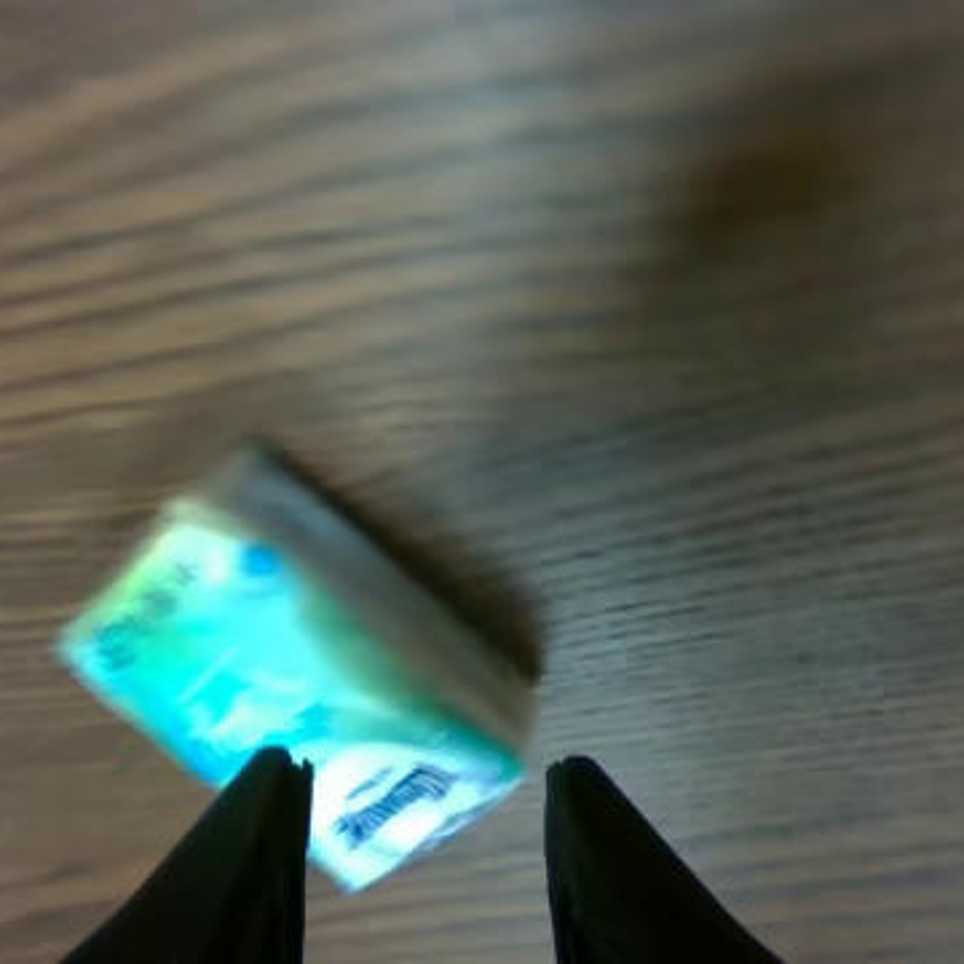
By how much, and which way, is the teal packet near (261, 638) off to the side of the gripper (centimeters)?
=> That's 3 centimeters to the left.
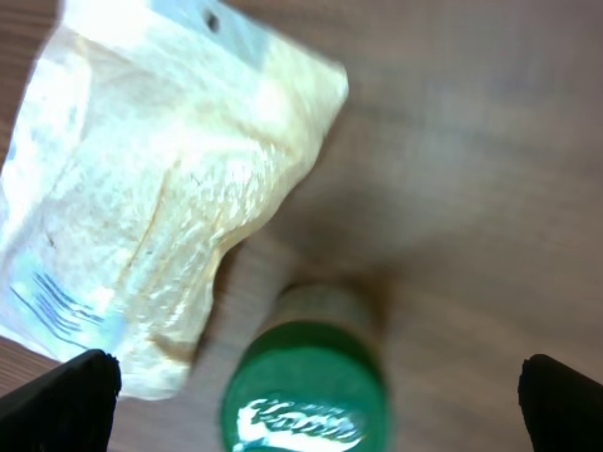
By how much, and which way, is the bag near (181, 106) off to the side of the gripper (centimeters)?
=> That's 7 centimeters to the left.
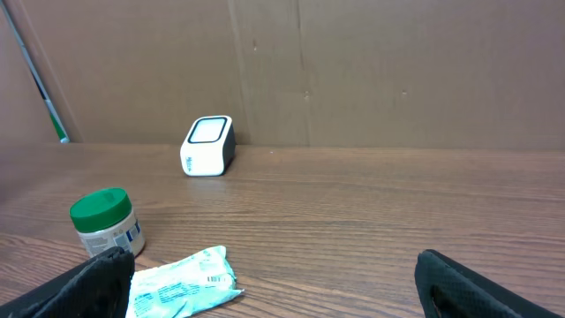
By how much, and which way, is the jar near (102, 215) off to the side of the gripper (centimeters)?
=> That's 21 centimeters to the left.
